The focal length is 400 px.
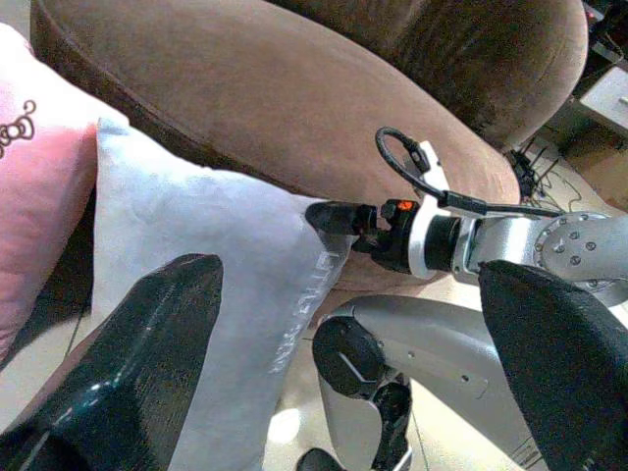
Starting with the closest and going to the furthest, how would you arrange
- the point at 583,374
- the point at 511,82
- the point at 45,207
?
the point at 583,374 < the point at 45,207 < the point at 511,82

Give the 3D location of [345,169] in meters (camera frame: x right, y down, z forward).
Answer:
(0.029, -0.078, 0.444)

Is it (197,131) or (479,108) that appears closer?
(197,131)

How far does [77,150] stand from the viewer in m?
0.366

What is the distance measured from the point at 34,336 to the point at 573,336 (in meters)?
0.627

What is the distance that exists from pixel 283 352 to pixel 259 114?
253 mm

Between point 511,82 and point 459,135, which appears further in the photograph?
point 511,82

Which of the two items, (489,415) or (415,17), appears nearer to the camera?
(489,415)

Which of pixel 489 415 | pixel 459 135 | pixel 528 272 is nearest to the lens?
pixel 528 272

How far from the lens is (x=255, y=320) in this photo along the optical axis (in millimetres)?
379

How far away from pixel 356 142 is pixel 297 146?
0.079m

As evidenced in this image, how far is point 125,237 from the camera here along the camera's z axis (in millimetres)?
335

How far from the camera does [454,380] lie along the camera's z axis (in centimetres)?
33.1

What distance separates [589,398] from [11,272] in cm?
51.2

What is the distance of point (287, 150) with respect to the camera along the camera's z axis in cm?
42.1

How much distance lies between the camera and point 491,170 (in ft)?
2.086

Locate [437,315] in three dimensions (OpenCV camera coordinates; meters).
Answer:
(0.106, 0.068, 0.357)

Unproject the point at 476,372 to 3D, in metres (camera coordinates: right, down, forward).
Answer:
(0.125, 0.105, 0.315)

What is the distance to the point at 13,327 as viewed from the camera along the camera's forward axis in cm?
46.7

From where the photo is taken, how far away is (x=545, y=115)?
0.756m

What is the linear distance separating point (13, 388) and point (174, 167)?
1.238 feet

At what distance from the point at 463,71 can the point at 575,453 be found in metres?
0.847

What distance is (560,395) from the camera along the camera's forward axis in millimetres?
72
